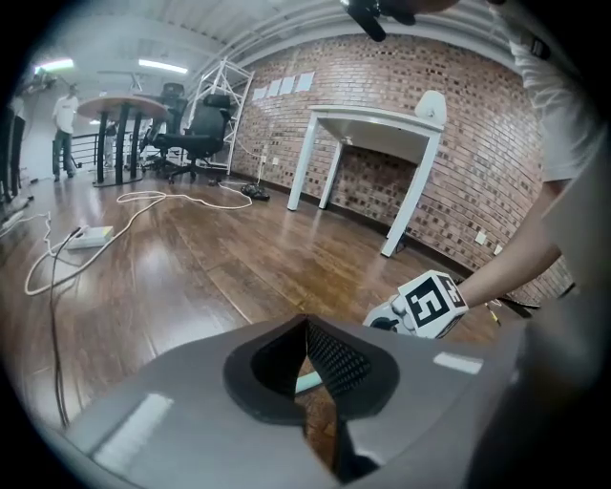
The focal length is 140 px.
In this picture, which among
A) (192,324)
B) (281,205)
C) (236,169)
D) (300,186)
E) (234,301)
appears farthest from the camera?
(236,169)

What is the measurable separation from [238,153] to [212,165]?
49.5cm

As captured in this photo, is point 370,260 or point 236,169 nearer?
point 370,260

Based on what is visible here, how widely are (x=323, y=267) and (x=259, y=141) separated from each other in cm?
219.0

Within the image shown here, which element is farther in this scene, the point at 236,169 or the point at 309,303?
the point at 236,169

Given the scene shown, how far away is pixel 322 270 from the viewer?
18.53 inches

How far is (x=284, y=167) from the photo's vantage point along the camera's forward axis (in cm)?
169.2

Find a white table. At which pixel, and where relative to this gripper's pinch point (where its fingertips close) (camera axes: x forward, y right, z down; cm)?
(372, 125), offset (54.0, 38.4, -73.7)

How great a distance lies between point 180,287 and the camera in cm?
25.0

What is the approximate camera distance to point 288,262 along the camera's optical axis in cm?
46.1

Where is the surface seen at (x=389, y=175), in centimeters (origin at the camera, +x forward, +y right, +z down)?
(110.7, 75.7, -61.0)

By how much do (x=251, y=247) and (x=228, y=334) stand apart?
433 millimetres

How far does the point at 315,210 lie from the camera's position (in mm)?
1319

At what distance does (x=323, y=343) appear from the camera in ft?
0.267

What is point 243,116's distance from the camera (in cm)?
186.2

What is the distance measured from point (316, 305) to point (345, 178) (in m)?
1.333

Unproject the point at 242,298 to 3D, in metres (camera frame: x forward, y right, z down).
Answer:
(0.287, -0.137, 0.120)

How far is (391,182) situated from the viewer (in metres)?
1.117
